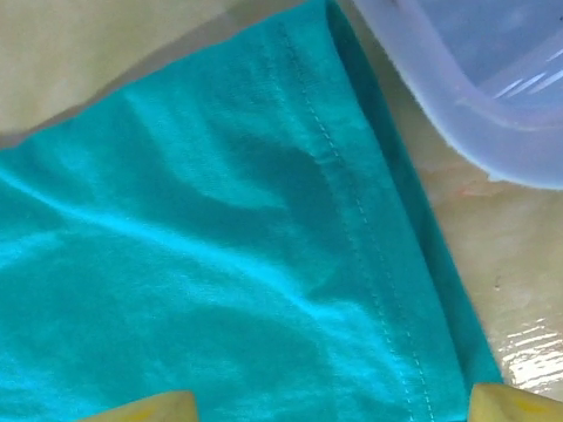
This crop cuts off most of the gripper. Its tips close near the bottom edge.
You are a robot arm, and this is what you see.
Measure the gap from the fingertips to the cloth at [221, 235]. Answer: Looks like 70 mm.
